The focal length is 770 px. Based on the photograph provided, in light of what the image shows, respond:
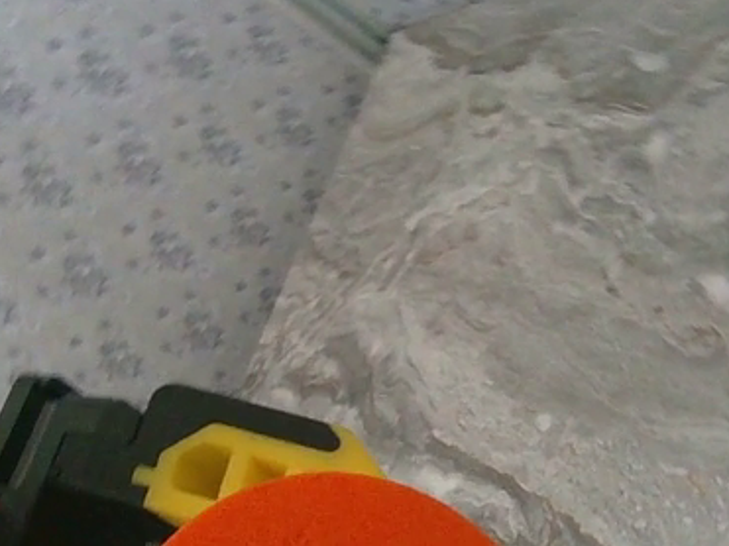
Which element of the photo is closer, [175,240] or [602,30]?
[602,30]

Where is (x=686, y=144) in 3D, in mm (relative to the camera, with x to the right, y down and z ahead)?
(179, -71, 441)

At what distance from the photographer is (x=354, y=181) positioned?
0.720 metres

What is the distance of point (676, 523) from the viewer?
345 millimetres

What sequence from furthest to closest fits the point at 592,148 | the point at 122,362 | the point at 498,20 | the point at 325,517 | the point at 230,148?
the point at 230,148 → the point at 122,362 → the point at 498,20 → the point at 592,148 → the point at 325,517

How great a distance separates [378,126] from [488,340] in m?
0.310

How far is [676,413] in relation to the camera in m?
0.371

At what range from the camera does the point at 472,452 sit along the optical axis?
18.01 inches

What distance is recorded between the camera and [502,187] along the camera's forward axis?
549mm

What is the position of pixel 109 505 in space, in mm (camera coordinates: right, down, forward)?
(-59, 54, 170)

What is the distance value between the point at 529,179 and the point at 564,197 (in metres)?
0.041

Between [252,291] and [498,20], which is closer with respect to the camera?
[498,20]

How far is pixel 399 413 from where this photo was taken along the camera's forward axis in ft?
1.717

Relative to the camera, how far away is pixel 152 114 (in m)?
0.726

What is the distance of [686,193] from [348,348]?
0.918 feet

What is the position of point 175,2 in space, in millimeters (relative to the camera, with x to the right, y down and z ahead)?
(-180, -257, 734)

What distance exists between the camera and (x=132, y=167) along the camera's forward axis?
718 mm

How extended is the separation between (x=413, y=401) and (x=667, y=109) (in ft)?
0.784

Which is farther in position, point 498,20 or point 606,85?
point 498,20

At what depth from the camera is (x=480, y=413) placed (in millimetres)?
467

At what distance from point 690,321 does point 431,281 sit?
209 millimetres

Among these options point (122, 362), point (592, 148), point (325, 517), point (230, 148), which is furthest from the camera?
point (230, 148)

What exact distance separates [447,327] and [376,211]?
0.172 metres
